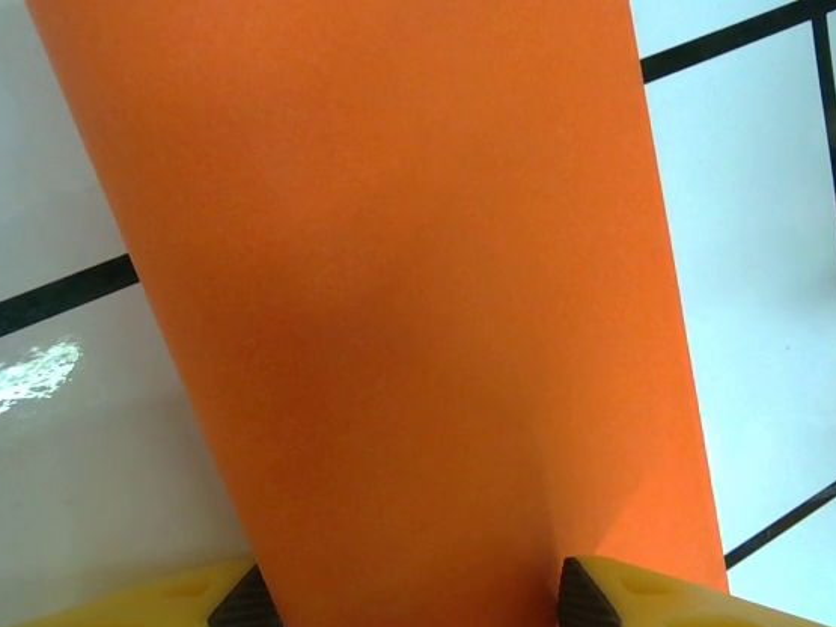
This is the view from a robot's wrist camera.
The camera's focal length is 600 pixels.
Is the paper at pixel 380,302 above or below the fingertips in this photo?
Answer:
Above.
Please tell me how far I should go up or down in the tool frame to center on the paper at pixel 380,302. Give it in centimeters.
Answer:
4 centimeters up.
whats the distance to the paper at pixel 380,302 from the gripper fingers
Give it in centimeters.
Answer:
Approximately 5 centimeters.
